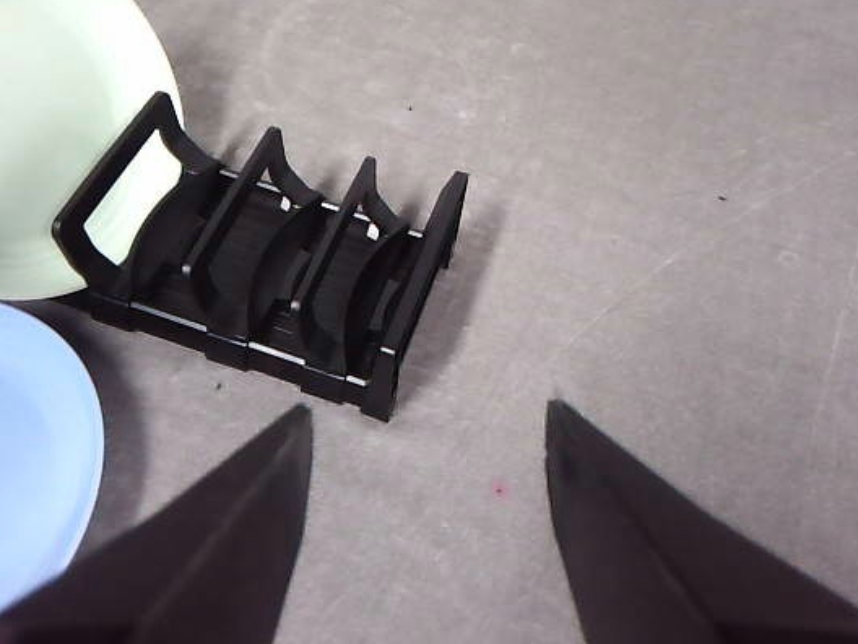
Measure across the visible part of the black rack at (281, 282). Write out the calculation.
Actual span ≈ 18.1 cm
Opposite edges: (86, 178), (427, 297)
Span in pixels = √((427 − 86)² + (297 − 178)²) = 361 px
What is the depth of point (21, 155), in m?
0.401
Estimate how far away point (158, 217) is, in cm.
41.7
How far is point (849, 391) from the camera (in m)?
0.427
